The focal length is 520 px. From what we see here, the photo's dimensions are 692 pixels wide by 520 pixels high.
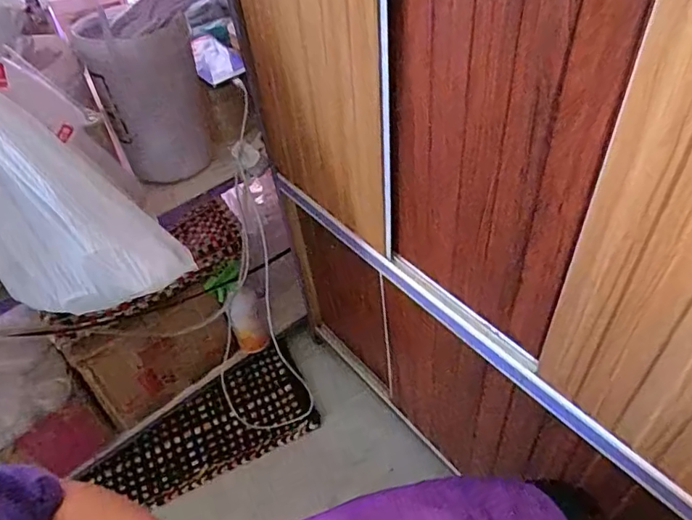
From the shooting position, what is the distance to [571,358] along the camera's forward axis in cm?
49.4

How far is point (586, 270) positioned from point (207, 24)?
2.631 feet

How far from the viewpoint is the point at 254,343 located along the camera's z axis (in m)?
1.074

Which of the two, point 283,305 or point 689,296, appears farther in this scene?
point 283,305

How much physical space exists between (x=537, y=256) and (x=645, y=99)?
7.71 inches

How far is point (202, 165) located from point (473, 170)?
1.641ft

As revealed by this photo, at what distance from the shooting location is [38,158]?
0.504m

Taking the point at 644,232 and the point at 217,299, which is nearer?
the point at 644,232

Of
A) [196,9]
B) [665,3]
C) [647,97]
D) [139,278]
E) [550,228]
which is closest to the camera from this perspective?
[665,3]

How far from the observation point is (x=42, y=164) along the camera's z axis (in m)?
0.506

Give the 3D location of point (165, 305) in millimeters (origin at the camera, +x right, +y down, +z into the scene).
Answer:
(-315, 79, 911)

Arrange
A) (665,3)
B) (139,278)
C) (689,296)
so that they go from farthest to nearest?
(139,278) > (689,296) > (665,3)

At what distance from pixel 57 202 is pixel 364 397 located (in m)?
0.693

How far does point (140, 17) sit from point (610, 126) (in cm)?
62.1

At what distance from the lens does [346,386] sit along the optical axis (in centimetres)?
105.3

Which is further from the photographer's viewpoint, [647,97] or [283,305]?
[283,305]

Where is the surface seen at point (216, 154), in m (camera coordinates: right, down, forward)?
(-0.210, -0.171, 0.849)

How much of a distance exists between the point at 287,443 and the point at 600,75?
86.9 centimetres

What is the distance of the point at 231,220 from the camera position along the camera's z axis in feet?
3.200

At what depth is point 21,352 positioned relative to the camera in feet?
2.849

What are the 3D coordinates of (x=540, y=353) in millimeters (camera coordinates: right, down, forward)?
(201, 96, 541)

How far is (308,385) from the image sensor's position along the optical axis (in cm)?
106.7

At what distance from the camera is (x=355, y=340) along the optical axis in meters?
1.090
